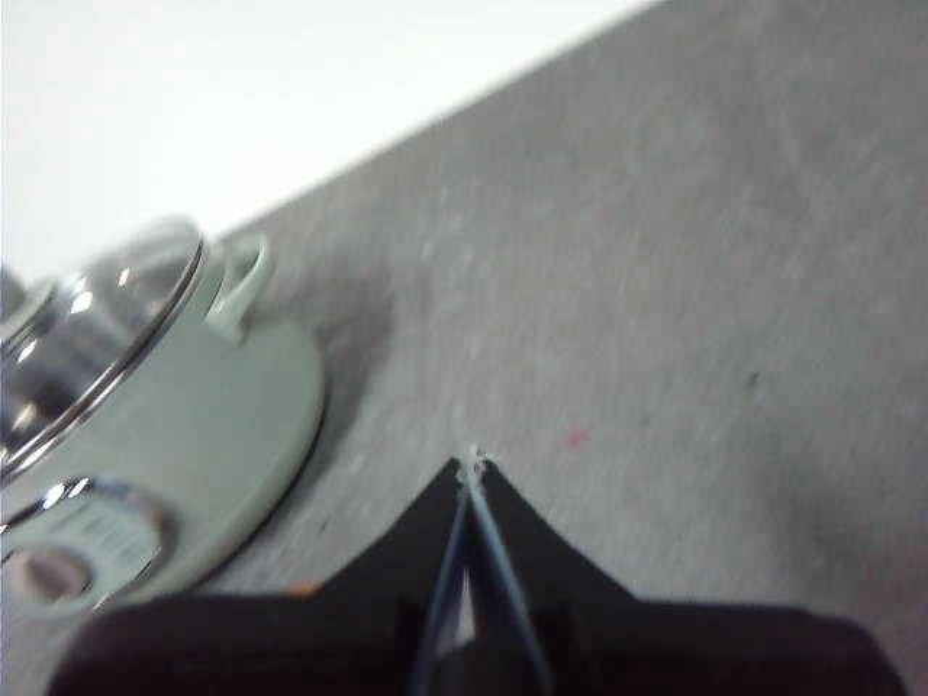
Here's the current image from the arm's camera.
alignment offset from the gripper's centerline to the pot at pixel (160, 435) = Left by 164mm and down by 96mm.
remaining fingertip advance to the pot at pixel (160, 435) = 189mm.
